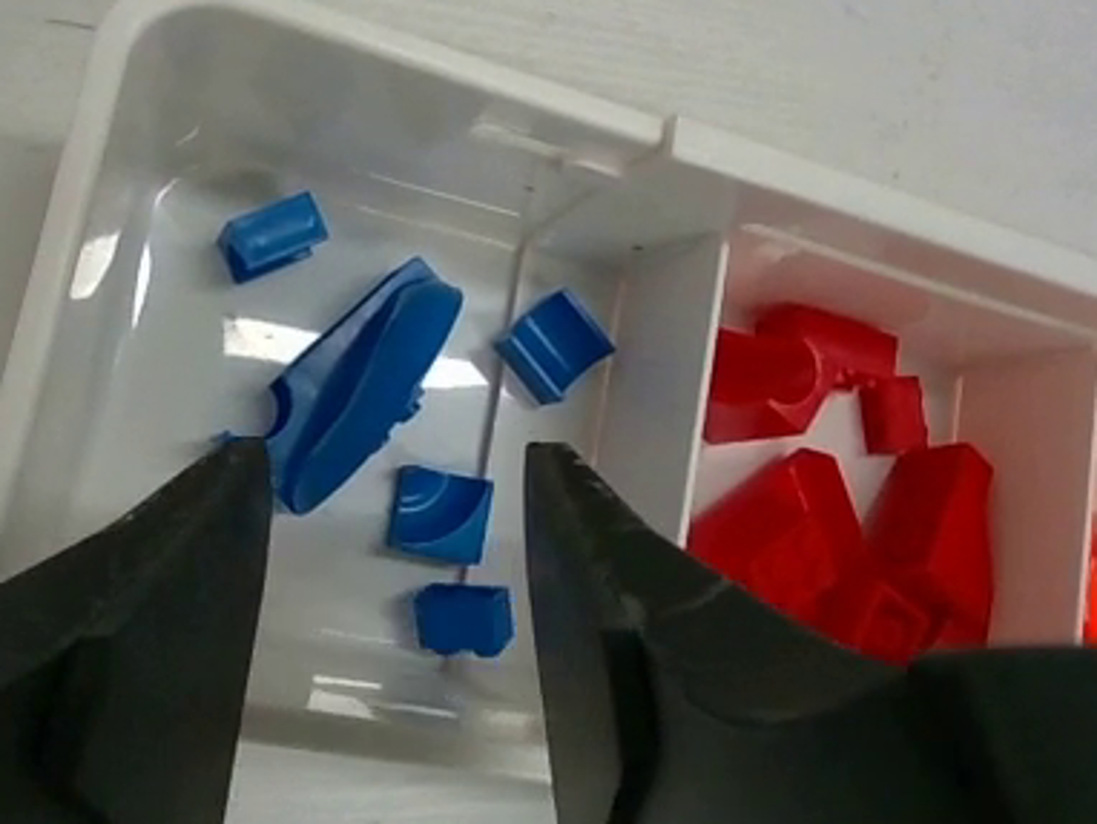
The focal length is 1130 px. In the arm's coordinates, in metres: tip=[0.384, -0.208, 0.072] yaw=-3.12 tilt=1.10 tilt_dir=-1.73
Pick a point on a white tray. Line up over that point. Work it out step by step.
White tray: pixel (489, 196)
Spot straight below the gripper: (341, 483)
Gap right in the picture: about 0.024 m
Gap up in the picture: about 0.050 m
Picture right, in the arm's axes = (cos(yaw), sin(yaw)) = (cos(-3.12), sin(-3.12)) = (-1.000, -0.022)
Picture up, in the arm's axes = (-sin(yaw), cos(yaw)) = (0.022, -1.000)
Move = gap right * picture right + gap up * picture up = 0.024 * (-1.000, -0.022) + 0.050 * (0.022, -1.000) = (-0.023, -0.051) m
New position = tip + move = (0.384, -0.208) + (-0.023, -0.051) = (0.361, -0.259) m
Length of the move = sqrt((-0.023)^2 + (-0.051)^2) = 0.056 m
Already lined up (within 0.02 m)? 0.056 >= 0.02, so no
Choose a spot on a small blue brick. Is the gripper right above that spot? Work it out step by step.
Small blue brick: pixel (265, 239)
Spot straight below the gripper: (341, 483)
Gap right in the picture: about -0.013 m
Gap up in the picture: about 0.042 m
Picture right, in the arm's axes = (cos(yaw), sin(yaw)) = (cos(-3.12), sin(-3.12)) = (-1.000, -0.022)
Picture up, in the arm's axes = (-sin(yaw), cos(yaw)) = (0.022, -1.000)
Move = gap right * picture right + gap up * picture up = -0.013 * (-1.000, -0.022) + 0.042 * (0.022, -1.000) = (0.014, -0.042) m
New position = tip + move = (0.384, -0.208) + (0.014, -0.042) = (0.398, -0.250) m
Length of the move = sqrt(0.014^2 + (-0.042)^2) = 0.044 m
Lined up (within 0.02 m)? 0.044 >= 0.02, so no
